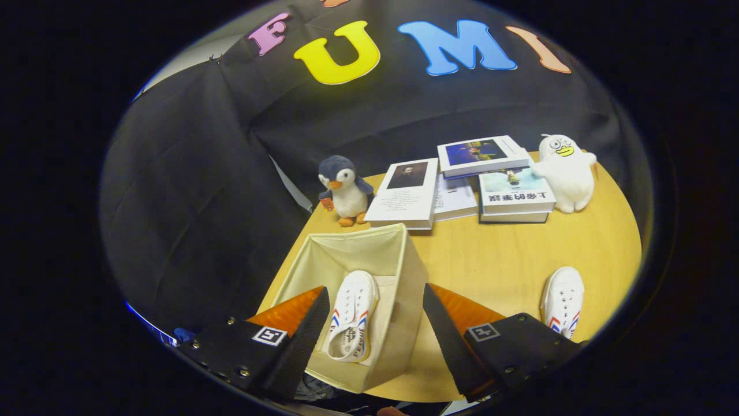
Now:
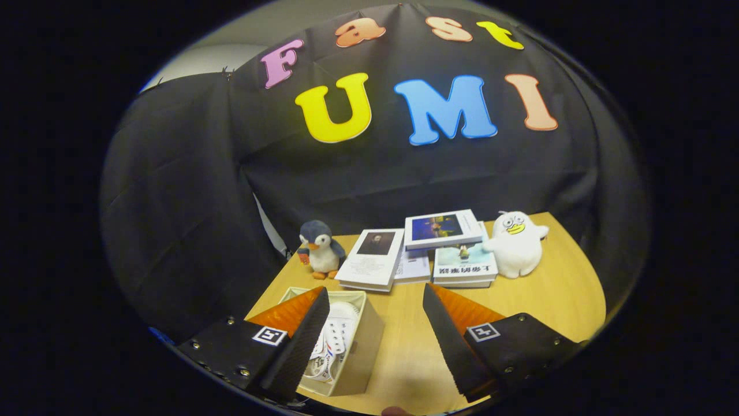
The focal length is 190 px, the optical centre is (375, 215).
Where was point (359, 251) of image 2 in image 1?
[389, 185]
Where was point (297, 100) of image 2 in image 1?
[295, 55]
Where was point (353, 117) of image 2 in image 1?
[360, 57]
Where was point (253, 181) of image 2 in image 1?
[265, 141]
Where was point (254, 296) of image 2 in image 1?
[283, 261]
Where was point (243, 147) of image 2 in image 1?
[249, 111]
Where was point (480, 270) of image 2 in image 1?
[536, 197]
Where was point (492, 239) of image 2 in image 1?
[541, 162]
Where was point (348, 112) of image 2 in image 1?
[354, 54]
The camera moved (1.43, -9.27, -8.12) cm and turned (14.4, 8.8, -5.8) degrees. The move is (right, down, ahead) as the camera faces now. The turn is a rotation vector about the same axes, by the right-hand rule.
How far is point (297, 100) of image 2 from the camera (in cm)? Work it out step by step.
In image 1: (295, 55)
Lens distortion: too large to triangulate
Depth by eye ≈ 66.6 cm
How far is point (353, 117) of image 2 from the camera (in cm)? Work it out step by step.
In image 1: (360, 57)
Lens distortion: too large to triangulate
Depth by eye ≈ 68.4 cm
